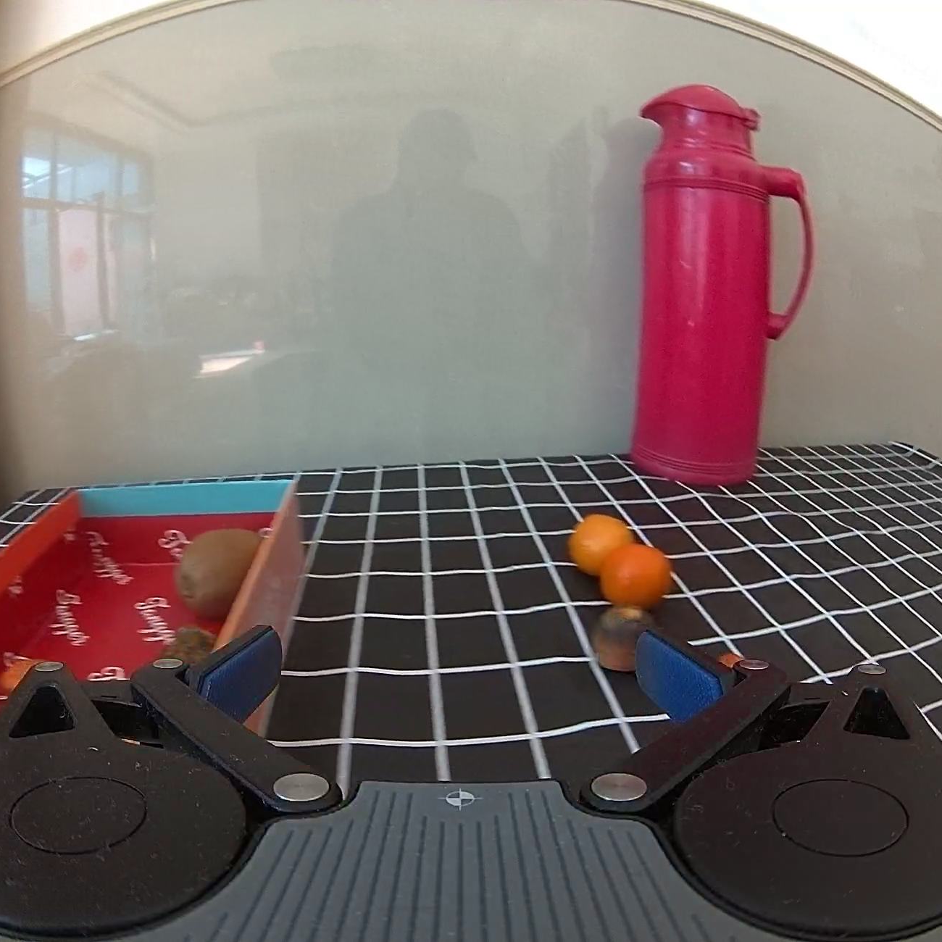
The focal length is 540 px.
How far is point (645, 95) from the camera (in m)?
0.425
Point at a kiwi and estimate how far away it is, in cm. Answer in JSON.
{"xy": [213, 567], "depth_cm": 25.7}
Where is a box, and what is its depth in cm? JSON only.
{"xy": [72, 577], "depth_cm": 28.7}
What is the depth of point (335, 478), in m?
0.481
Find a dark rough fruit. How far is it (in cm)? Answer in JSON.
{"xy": [619, 626], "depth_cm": 23.7}
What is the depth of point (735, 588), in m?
0.300
